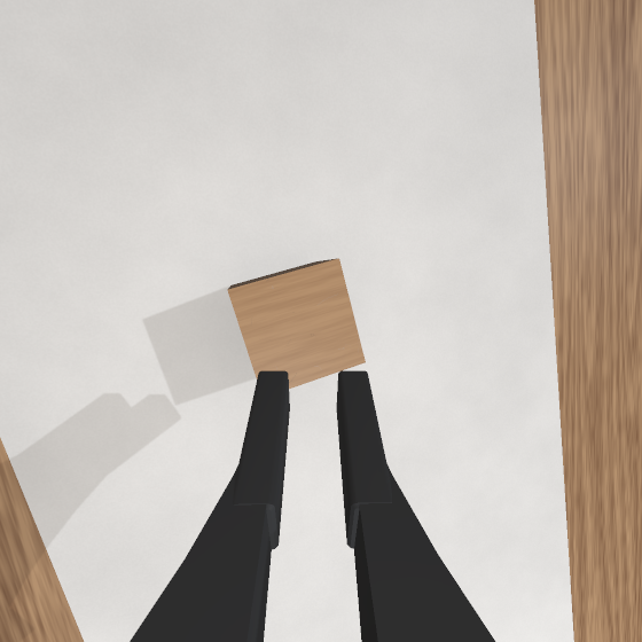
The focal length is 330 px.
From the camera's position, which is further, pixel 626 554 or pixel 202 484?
pixel 626 554

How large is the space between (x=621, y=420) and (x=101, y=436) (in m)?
0.25

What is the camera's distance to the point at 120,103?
10.9 centimetres

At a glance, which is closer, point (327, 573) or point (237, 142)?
point (237, 142)

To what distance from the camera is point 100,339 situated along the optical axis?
117 millimetres

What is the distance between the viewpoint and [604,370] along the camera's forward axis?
17.3cm

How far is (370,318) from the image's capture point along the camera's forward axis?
139mm

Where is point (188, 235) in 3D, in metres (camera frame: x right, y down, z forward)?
(-0.047, -0.030, 0.119)

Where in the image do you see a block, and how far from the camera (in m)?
(298, 321), 0.098 m

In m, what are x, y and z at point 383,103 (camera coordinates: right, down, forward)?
(0.024, -0.083, 0.128)

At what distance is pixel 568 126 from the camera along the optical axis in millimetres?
148

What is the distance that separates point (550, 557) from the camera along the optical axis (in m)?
0.18

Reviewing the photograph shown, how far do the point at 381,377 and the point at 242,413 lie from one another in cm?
6.0

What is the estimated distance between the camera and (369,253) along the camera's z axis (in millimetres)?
135

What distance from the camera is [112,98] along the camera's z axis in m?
0.11

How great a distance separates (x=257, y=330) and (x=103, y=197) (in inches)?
2.81

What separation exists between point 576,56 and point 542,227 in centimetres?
7.3

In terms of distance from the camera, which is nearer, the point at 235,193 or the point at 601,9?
the point at 235,193
